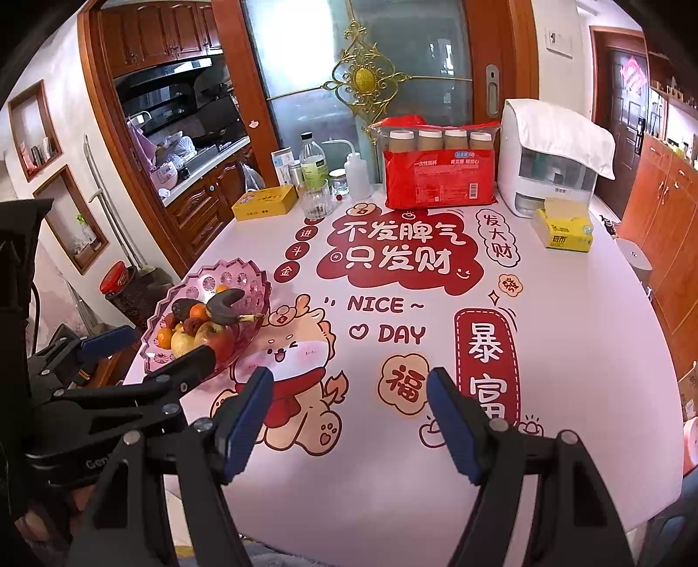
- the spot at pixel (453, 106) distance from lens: 55 centimetres
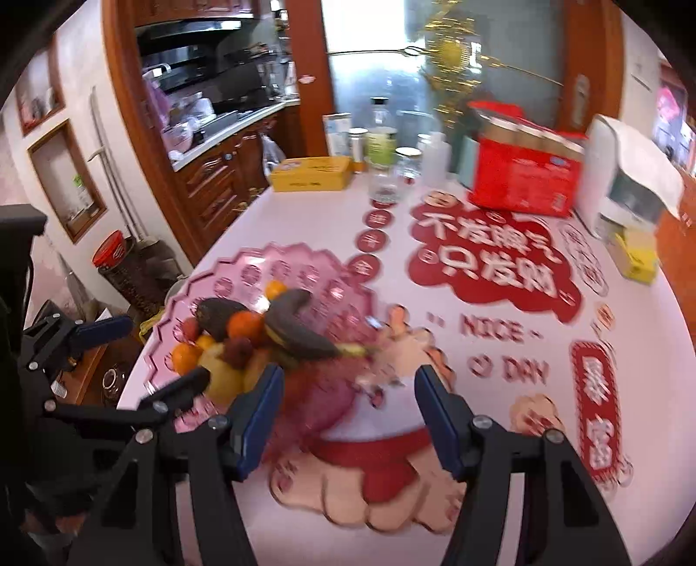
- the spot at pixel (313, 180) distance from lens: 55 centimetres
